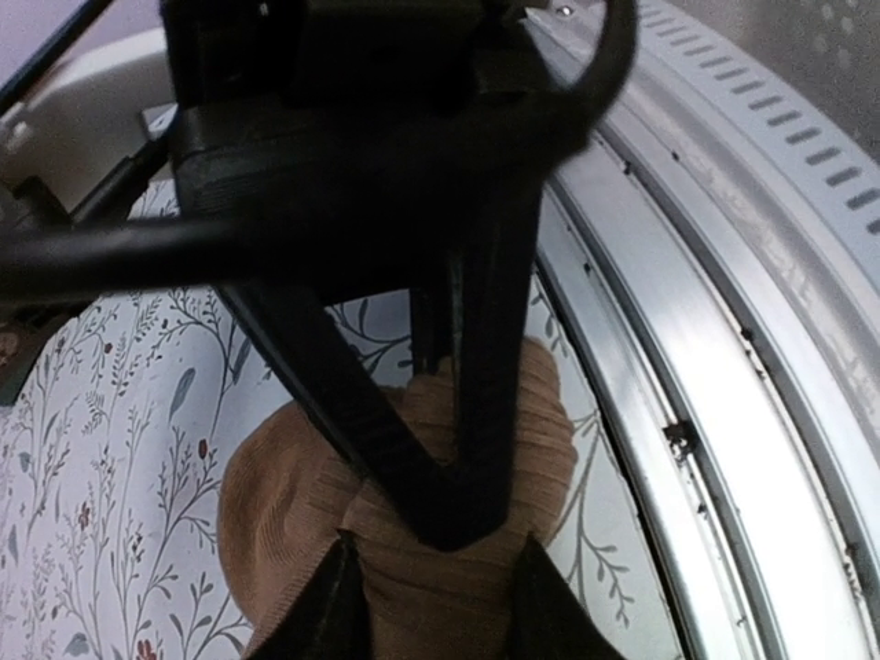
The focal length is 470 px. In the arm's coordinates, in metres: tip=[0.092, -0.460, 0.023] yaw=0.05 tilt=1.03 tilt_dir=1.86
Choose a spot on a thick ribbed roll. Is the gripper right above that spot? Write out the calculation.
Thick ribbed roll: at (289, 494)
Going straight down, the gripper lands at: (437, 560)
Offset right in the picture ≈ -0.038 m
Offset up in the picture ≈ 0.015 m
Picture right, in the arm's axes = (cos(yaw), sin(yaw)) = (cos(0.05), sin(0.05)) = (0.999, 0.050)
Picture up, in the arm's axes = (-sin(yaw), cos(yaw)) = (-0.050, 0.999)
Move = offset right × picture right + offset up × picture up = -0.038 × (0.999, 0.050) + 0.015 × (-0.050, 0.999) = (-0.039, 0.013) m
Goal = tip + move = (0.092, -0.460) + (-0.039, 0.013) = (0.053, -0.447) m
Distance to move = √((-0.039)² + 0.013²) = 0.041 m
Lined up (within 0.02 m)? 0.041 ≥ 0.02, so no
